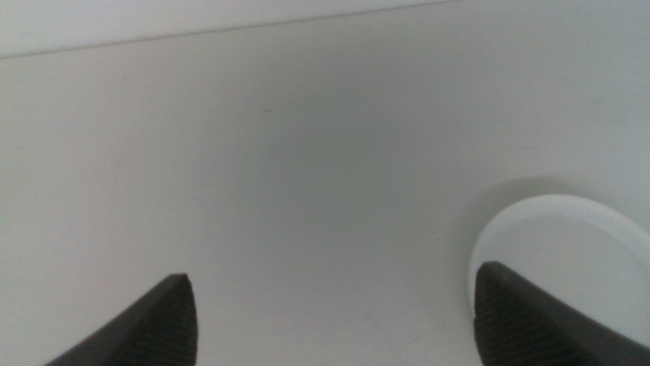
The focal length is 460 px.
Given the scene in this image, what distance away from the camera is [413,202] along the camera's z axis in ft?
1.474

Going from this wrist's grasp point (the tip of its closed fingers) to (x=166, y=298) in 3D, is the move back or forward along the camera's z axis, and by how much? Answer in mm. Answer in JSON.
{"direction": "back", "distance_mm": 19}

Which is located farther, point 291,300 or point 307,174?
point 307,174

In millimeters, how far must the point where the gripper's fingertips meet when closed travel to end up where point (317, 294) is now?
292

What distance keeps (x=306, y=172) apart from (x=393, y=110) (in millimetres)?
121

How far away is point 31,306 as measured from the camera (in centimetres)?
38.9

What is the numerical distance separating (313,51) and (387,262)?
10.36 inches

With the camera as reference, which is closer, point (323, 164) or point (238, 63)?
point (323, 164)

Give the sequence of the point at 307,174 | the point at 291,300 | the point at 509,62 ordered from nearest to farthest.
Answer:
the point at 291,300 < the point at 307,174 < the point at 509,62

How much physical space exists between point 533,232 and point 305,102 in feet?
0.869

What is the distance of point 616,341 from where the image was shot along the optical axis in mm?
79

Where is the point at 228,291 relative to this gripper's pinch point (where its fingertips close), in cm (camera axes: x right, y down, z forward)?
(-8.8, 6.3, 28.2)

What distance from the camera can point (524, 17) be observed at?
58.3cm

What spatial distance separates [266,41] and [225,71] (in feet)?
0.209

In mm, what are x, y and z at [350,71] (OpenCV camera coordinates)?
(30, -126, 521)

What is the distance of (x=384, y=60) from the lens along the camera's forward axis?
53.1cm

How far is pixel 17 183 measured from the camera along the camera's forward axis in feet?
1.448

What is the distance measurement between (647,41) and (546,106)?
203 mm

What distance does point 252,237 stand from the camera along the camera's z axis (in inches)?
16.77

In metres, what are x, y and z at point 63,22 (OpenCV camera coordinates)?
(-0.273, -0.168, 0.483)

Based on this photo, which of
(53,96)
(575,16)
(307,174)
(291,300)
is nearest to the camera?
(291,300)

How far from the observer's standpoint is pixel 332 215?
0.440m

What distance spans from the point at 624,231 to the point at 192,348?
1.543ft

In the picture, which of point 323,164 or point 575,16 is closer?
point 323,164

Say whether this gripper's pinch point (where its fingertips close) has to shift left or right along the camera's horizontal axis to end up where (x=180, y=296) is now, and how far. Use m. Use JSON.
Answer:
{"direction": "left", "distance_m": 0.037}

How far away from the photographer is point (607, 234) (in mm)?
453

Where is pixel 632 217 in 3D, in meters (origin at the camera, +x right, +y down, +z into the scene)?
(0.309, 0.034, 0.464)
